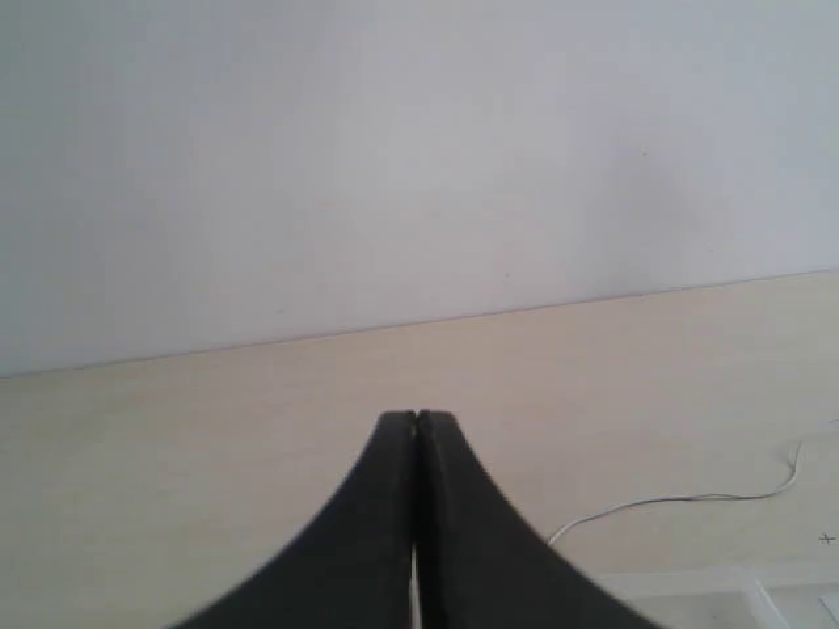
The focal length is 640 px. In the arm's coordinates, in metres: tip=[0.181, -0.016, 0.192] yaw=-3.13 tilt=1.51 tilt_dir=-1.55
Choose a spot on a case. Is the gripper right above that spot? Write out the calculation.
Case: at (733, 590)
Where the gripper would land: below the picture
Offset right in the picture ≈ 0.155 m
Offset up in the picture ≈ 0.162 m
Picture right, in the arm's axes = (cos(yaw), sin(yaw)) = (cos(-3.13), sin(-3.13)) = (-1.000, -0.012)
Picture up, in the arm's axes = (-sin(yaw), cos(yaw)) = (0.012, -1.000)
Move = offset right × picture right + offset up × picture up = 0.155 × (-1.000, -0.012) + 0.162 × (0.012, -1.000) = (-0.153, -0.164) m
Target = tip + move = (0.181, -0.016) + (-0.153, -0.164) = (0.028, -0.180) m
Distance to move = √((-0.153)² + (-0.164)²) = 0.224 m
Lined up (within 0.02 m)? 0.224 ≥ 0.02, so no
